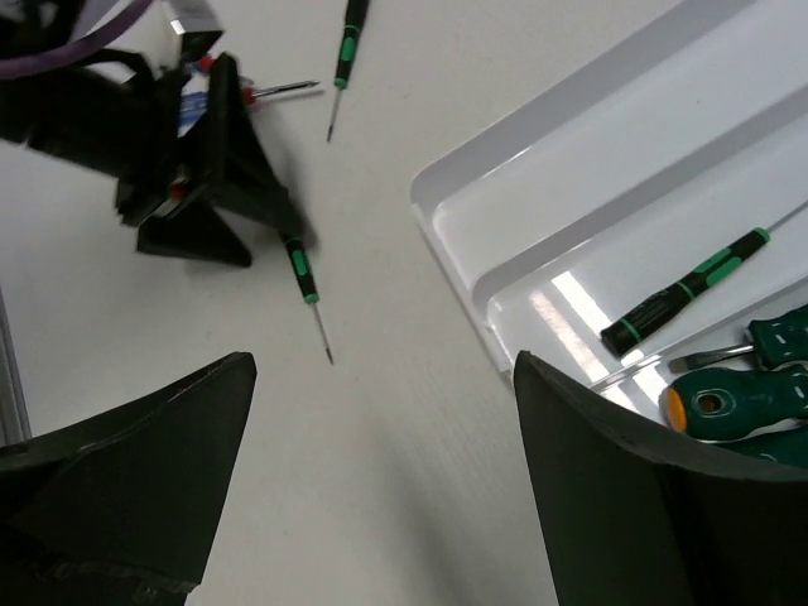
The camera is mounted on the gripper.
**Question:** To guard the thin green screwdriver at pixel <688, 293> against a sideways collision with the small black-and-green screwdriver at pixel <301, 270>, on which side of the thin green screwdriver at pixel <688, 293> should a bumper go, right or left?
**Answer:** left

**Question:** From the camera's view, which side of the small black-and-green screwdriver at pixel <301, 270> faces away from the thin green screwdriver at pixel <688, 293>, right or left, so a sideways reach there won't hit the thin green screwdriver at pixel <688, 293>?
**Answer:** left

